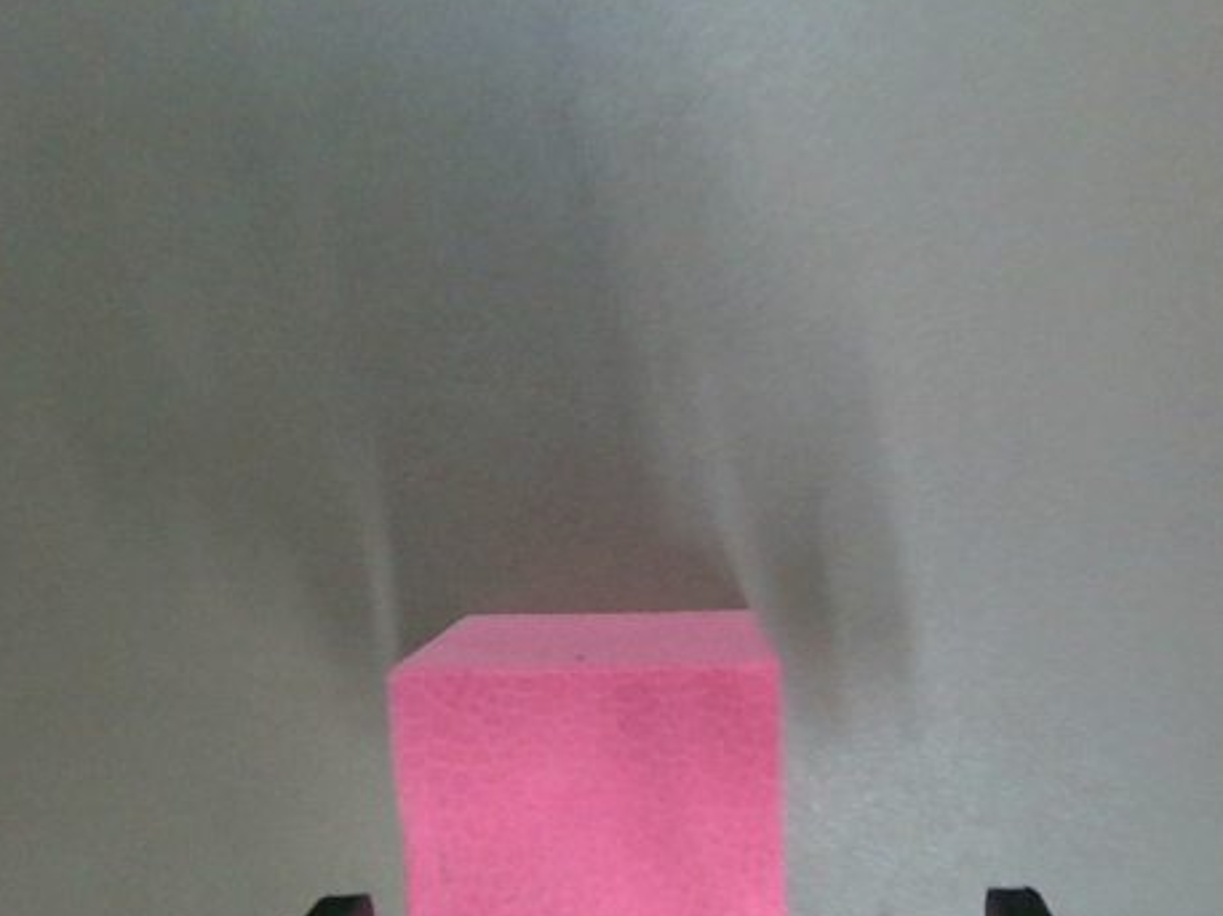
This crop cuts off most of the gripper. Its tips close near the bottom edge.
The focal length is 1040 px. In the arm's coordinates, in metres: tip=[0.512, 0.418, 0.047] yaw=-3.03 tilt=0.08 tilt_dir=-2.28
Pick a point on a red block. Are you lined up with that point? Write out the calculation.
Red block: at (591, 829)
Spot straight below the gripper: (682, 904)
Gap right in the image ≈ -0.013 m
Gap up in the image ≈ 0.015 m
Image right, in the arm's axes = (cos(yaw), sin(yaw)) = (cos(-3.03), sin(-3.03)) = (-0.994, -0.111)
Image up, in the arm's axes = (-sin(yaw), cos(yaw)) = (0.111, -0.994)
Move = gap right × image right + gap up × image up = -0.013 × (-0.994, -0.111) + 0.015 × (0.111, -0.994) = (0.015, -0.013) m
Target = tip + move = (0.512, 0.418) + (0.015, -0.013) = (0.527, 0.405) m
Distance to move = √(0.015² + (-0.013)²) = 0.01985 m
Lined up (within 0.02 m)? 0.01985 < 0.02, so yes
